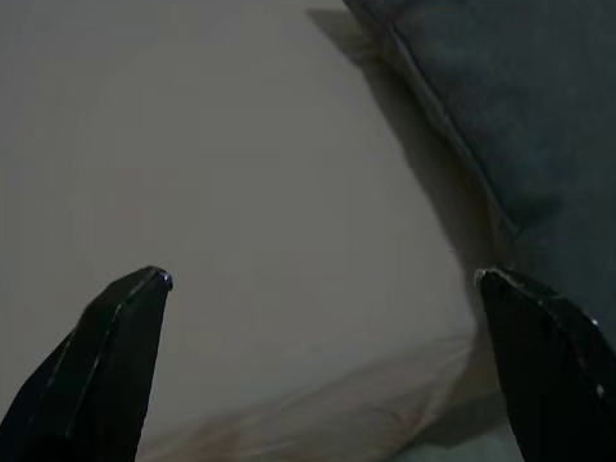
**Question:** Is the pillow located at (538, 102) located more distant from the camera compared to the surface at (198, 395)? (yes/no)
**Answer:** Yes

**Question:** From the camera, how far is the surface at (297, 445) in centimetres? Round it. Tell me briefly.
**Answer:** 33 centimetres from the camera.

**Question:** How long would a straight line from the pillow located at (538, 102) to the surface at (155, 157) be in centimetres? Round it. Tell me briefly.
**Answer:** Straight line: 25 centimetres.

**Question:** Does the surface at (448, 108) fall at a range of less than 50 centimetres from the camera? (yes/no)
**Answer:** Yes

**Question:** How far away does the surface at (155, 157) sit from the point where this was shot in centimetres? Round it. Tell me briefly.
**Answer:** 35 centimetres, roughly.

